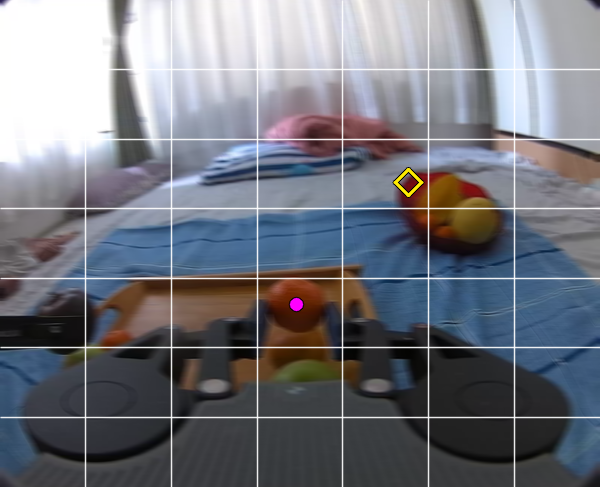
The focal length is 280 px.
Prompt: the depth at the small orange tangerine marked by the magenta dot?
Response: Approximately 14.0 centimetres.

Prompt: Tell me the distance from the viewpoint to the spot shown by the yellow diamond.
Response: That's 52.1 centimetres.

